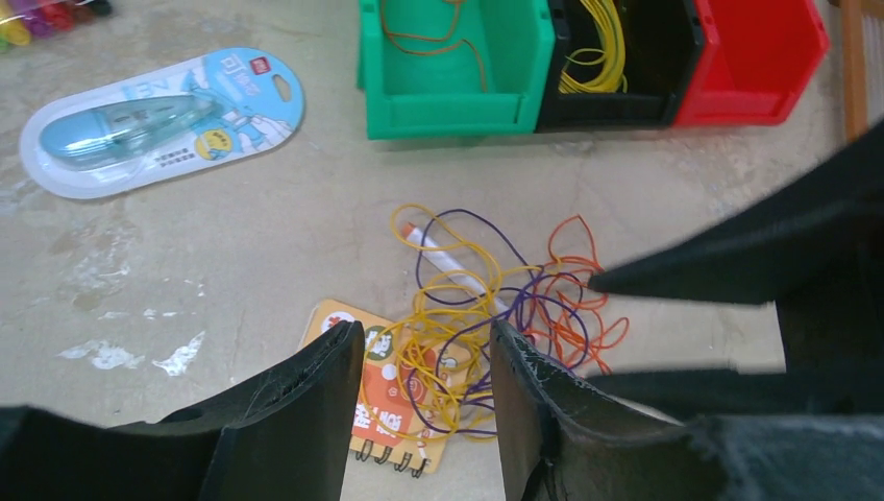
Reading the photo left to right like a line of English text, do you come to the black bin at x=664, y=37 after or before the photo's centre?
A: before
B: after
B

Should the camera swing left or right to bring the correction-tape pack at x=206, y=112 toward the centre of the view?
A: right
B: left
B

